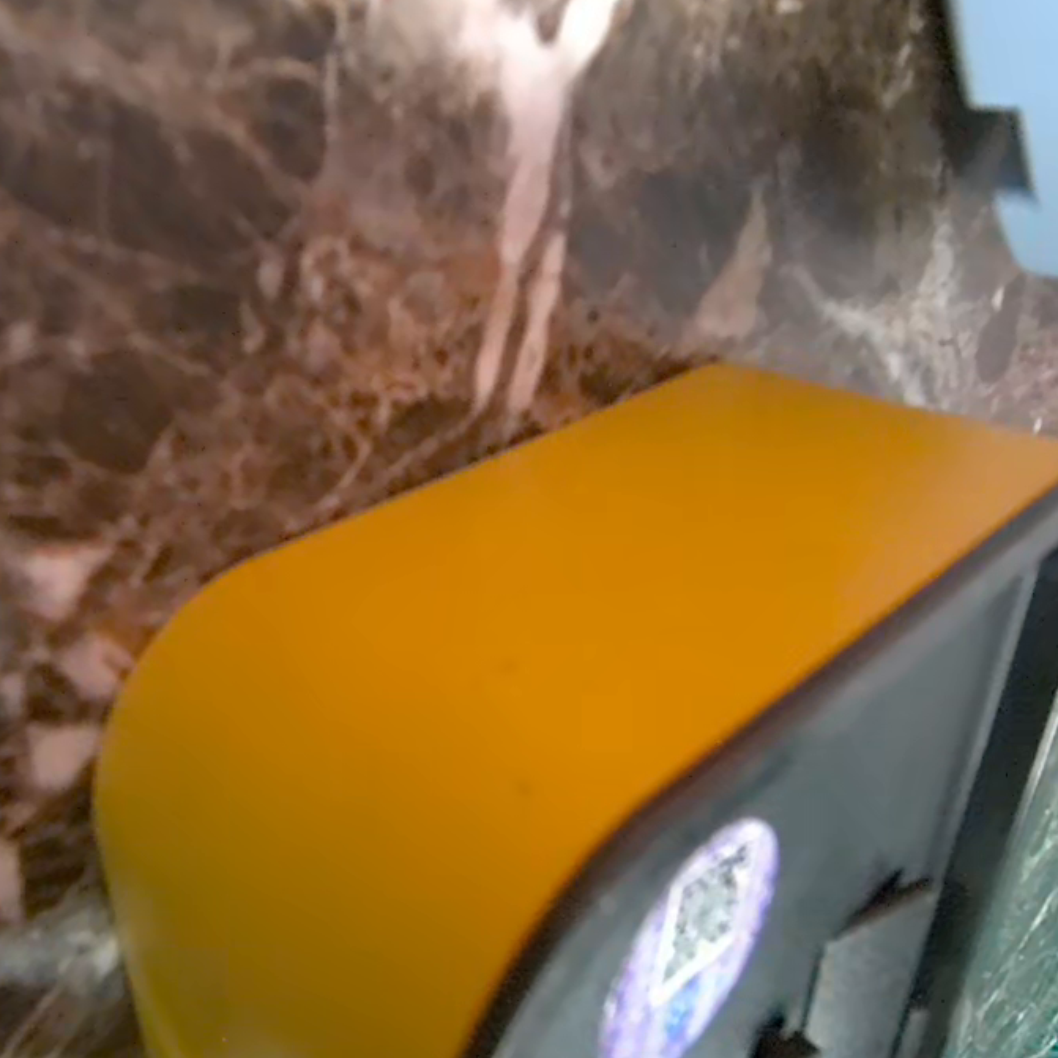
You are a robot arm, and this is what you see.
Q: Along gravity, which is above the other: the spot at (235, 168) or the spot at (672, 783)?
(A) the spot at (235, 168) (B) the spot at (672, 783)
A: B
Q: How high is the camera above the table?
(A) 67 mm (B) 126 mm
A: A
